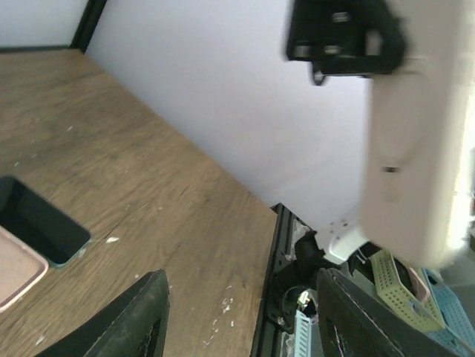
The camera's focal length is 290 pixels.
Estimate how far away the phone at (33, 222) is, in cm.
40.3
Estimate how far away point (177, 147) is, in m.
0.747
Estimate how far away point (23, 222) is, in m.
0.379
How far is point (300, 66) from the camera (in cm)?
72.5
